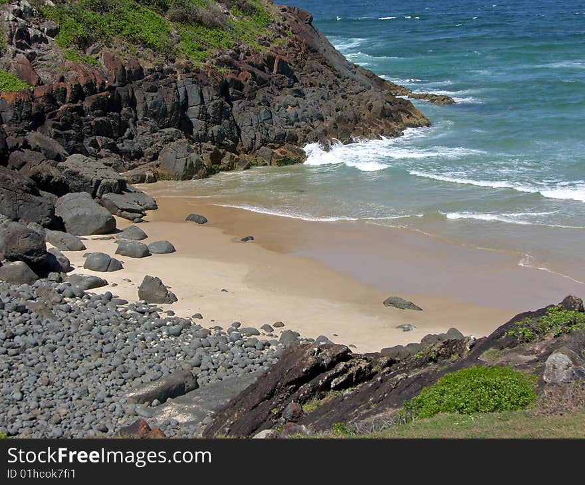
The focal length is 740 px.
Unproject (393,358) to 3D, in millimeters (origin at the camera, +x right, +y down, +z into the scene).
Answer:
(1986, 2288, 14555)

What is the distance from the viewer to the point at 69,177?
27.9 meters

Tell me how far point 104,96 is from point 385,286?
17903mm

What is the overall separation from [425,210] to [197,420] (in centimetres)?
1717

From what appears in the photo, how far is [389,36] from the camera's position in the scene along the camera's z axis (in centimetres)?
7856

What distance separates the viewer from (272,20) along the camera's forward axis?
153 ft

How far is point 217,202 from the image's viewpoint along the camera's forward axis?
3061 cm

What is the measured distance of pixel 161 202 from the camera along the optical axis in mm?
30219

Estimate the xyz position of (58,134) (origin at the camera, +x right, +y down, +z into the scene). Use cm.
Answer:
(-996, -460, 3145)

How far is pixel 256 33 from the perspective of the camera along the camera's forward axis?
4431cm

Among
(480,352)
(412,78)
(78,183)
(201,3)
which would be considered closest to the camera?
(480,352)

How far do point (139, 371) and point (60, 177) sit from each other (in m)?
14.0

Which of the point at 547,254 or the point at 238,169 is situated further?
the point at 238,169

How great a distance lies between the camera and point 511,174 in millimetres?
33250

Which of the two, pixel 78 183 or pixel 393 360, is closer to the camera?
pixel 393 360

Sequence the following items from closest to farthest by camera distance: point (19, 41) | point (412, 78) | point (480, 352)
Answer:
point (480, 352) < point (19, 41) < point (412, 78)

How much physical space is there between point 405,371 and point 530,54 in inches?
2200

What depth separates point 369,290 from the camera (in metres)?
21.7

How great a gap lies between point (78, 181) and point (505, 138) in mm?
22916

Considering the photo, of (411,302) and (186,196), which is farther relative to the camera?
(186,196)

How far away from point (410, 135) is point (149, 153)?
15781 millimetres

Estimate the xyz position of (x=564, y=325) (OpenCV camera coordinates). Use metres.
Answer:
(5.05, 1.54, 13.70)

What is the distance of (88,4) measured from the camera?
1512 inches
